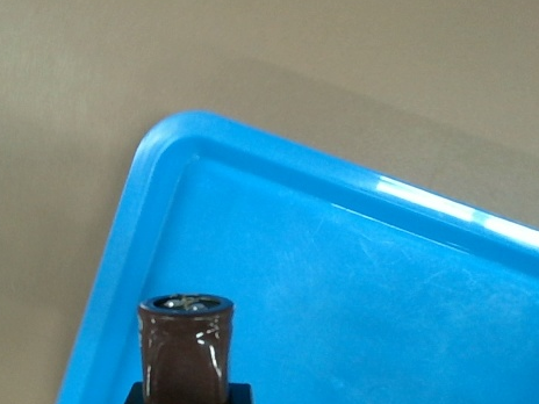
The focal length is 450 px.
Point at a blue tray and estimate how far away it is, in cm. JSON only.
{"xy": [193, 137], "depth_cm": 25.4}
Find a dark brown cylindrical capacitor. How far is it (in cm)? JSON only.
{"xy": [186, 395], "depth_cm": 13.1}
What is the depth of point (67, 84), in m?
0.285
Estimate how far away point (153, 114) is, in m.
0.282
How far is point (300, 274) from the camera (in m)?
0.286
